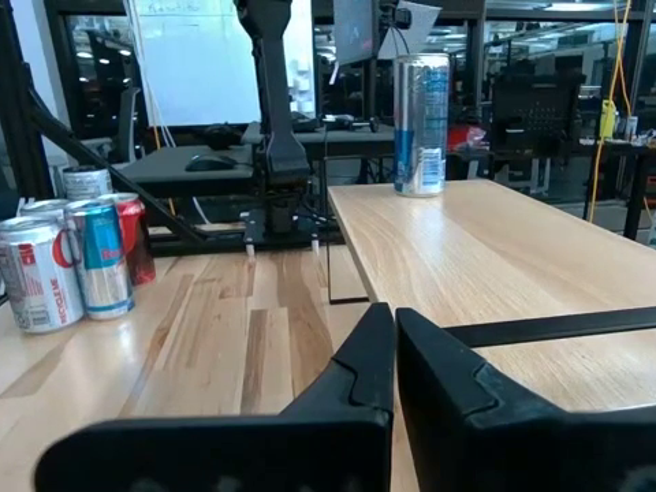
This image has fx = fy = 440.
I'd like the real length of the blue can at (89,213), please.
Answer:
13.9 cm
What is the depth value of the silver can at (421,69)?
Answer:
42.4 cm
